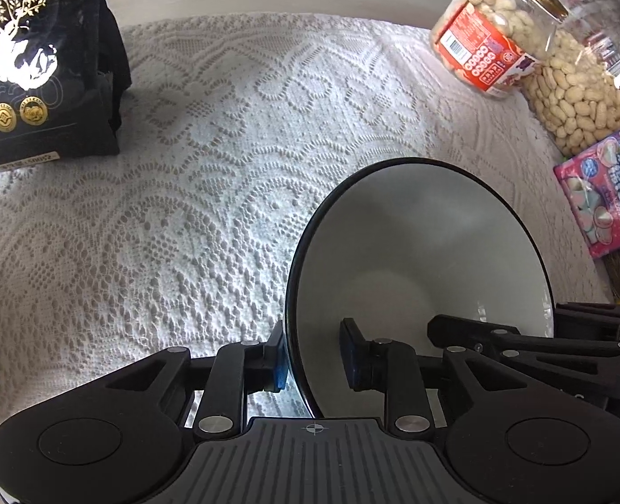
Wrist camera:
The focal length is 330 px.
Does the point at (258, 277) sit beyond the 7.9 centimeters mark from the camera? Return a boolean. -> True
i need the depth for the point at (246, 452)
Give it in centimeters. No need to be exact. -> Around 5 centimeters
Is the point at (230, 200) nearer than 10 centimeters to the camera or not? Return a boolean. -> False
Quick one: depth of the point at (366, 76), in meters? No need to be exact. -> Around 0.25 meters
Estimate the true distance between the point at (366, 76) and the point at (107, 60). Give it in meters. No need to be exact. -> Around 0.20 meters
